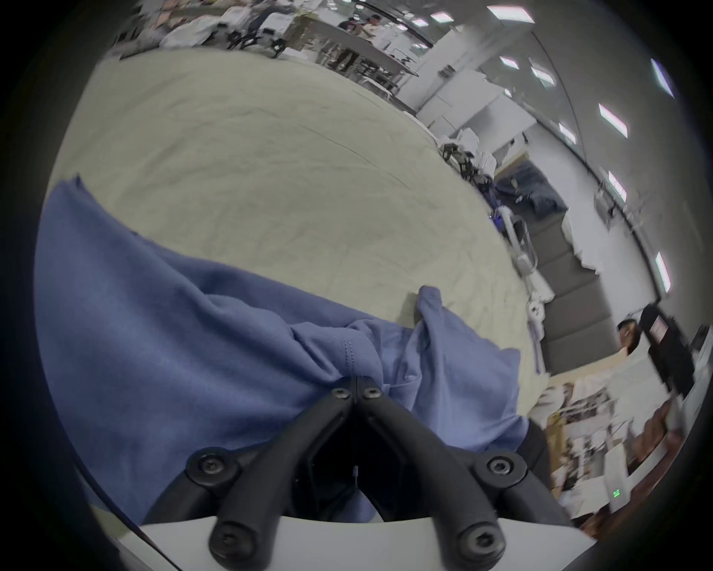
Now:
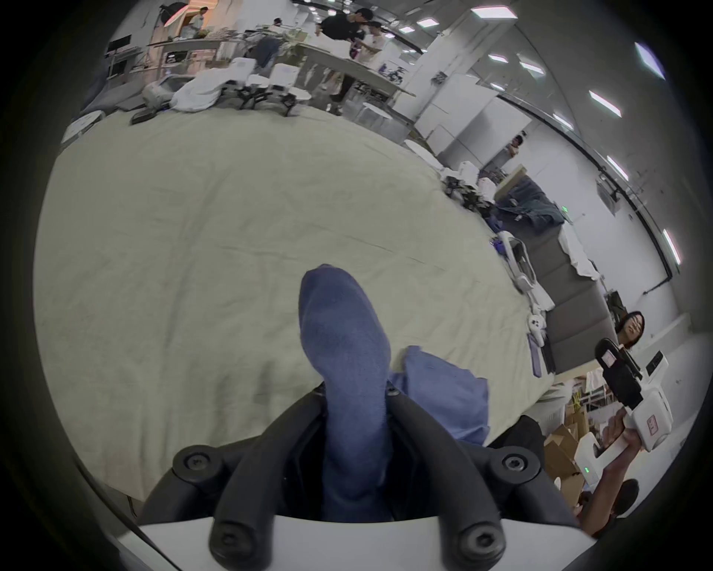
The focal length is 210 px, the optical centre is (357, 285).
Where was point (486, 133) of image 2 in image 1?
[489, 127]
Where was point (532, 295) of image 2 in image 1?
[531, 282]
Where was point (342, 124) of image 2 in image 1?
[335, 75]
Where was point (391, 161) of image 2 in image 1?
[384, 112]
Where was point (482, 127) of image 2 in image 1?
[485, 121]
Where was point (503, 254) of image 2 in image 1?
[502, 230]
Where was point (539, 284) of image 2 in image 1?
[538, 271]
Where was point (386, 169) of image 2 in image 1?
[376, 113]
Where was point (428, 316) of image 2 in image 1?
[415, 249]
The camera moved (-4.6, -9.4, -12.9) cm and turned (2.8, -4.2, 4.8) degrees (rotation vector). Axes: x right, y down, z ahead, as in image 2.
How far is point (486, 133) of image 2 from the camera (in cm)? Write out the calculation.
In image 1: (489, 127)
Lens distortion: too large to triangulate
Depth by eye ≈ 247.4 cm
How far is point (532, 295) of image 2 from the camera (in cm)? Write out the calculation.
In image 1: (531, 282)
Lens distortion: too large to triangulate
Depth by eye ≈ 77.5 cm
